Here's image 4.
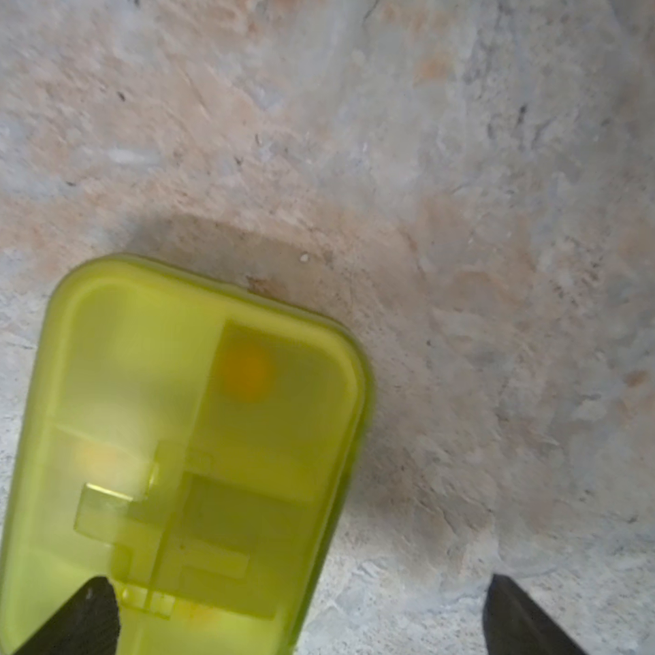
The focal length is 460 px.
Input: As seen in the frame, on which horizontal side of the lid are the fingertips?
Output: Right
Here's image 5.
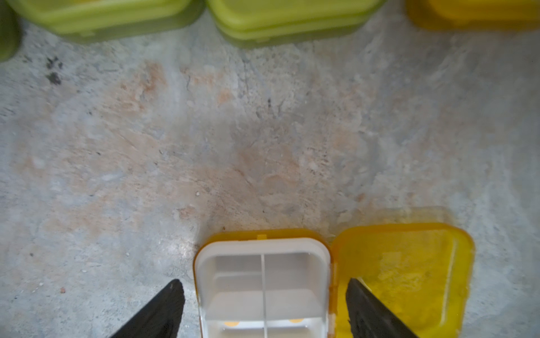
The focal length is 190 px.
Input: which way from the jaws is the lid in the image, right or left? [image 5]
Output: Right
